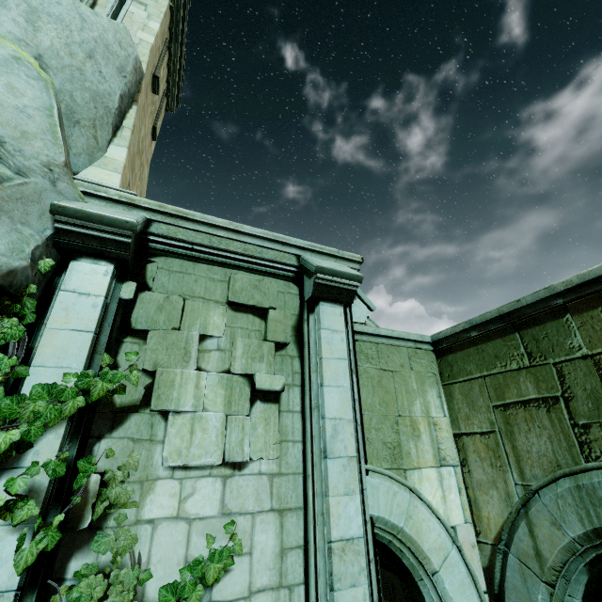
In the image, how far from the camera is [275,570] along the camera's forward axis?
3648 millimetres

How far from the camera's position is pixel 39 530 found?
2.75m

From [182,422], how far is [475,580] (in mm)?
5246

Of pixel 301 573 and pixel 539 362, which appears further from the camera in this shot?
pixel 539 362

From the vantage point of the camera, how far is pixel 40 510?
2.79 meters

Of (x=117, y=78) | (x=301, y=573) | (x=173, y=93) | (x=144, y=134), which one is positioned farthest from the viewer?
(x=173, y=93)

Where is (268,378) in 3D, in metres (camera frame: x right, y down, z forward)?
(-0.47, 1.12, 4.35)

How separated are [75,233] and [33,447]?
7.90ft

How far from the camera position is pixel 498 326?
5387mm

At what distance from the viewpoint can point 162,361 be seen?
13.2 feet

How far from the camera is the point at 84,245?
12.4 feet

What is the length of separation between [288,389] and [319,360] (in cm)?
66

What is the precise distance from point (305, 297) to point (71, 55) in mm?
5602

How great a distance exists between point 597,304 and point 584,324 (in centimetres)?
33

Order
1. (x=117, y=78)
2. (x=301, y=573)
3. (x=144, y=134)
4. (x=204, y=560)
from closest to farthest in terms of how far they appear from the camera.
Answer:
(x=204, y=560), (x=301, y=573), (x=117, y=78), (x=144, y=134)

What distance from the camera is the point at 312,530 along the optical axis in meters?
3.79

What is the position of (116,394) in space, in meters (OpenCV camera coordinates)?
(-2.28, 1.15, 3.71)

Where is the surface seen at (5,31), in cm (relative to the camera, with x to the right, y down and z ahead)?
(-420, -383, 428)

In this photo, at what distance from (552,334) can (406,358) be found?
7.99 ft

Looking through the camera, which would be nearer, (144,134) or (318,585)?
(318,585)

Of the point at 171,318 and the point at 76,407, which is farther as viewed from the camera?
the point at 171,318

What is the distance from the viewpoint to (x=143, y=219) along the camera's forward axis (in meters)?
4.32

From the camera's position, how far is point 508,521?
4.67 meters
